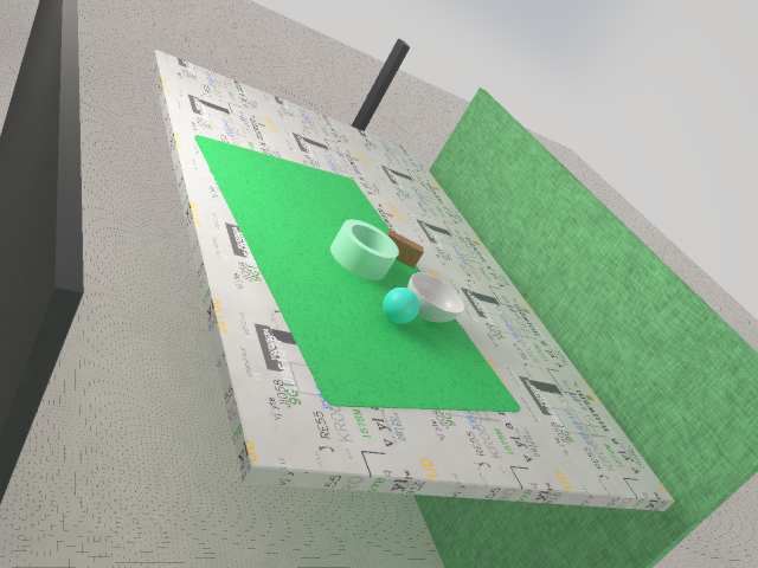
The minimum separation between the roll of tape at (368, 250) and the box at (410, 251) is 32 millimetres.
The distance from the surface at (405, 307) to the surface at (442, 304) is 148 millimetres.
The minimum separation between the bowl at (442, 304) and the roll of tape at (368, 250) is 43 millimetres.
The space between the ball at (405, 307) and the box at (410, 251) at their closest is 184 millimetres.
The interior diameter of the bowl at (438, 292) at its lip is 99 millimetres.
